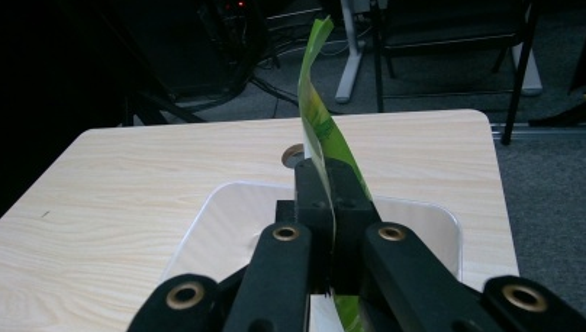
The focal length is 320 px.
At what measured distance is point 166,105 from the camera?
1.652 m

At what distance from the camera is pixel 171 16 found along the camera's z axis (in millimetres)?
1456

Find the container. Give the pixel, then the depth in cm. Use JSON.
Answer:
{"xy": [203, 229], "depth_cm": 31.8}

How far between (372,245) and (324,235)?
0.60 inches

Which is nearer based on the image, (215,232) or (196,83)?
(215,232)

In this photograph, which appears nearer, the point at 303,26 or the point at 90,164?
the point at 90,164

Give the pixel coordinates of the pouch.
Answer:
[319, 121]

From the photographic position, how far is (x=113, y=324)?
368mm

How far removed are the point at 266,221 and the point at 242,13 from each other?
6.144 feet

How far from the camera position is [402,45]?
0.998 metres

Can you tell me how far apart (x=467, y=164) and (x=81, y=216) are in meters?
0.578

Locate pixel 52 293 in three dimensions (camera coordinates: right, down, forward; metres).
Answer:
(-0.325, 0.173, 0.424)

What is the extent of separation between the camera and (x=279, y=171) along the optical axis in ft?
1.484

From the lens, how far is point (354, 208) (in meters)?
0.079

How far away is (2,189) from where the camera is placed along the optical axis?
3.502ft

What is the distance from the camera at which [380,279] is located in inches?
2.48

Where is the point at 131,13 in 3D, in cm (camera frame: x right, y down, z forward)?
(-74.0, -69.7, 142.4)

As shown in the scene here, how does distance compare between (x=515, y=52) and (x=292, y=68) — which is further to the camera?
(x=292, y=68)

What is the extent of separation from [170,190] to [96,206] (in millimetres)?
140
